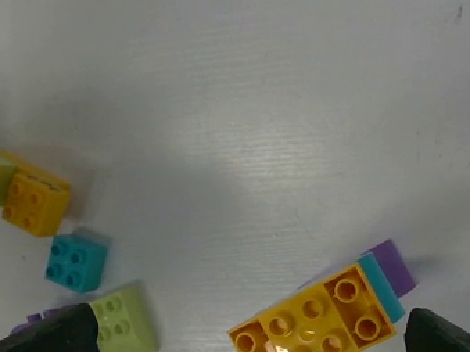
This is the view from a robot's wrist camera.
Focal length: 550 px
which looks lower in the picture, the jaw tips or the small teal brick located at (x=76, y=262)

the jaw tips

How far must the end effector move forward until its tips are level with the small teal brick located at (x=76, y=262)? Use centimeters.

~14.3 cm

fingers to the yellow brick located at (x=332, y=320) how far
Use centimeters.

~7.2 cm

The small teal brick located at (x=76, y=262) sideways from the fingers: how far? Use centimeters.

12.2 cm left

